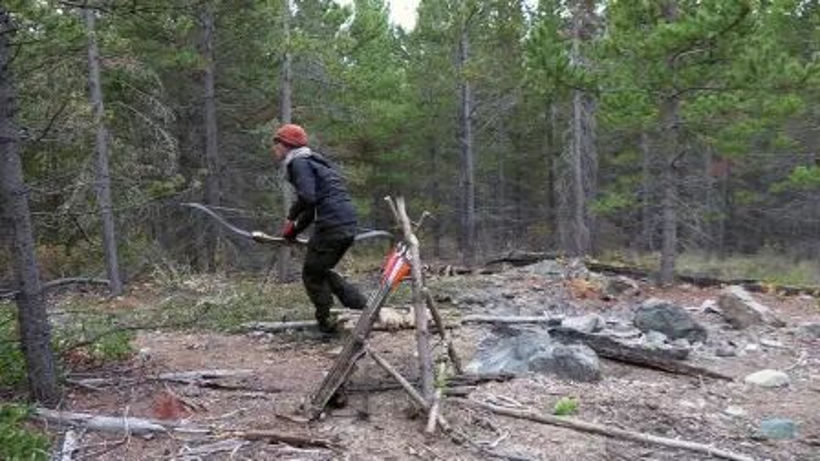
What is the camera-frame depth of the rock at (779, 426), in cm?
616.4
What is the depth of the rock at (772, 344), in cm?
900.0
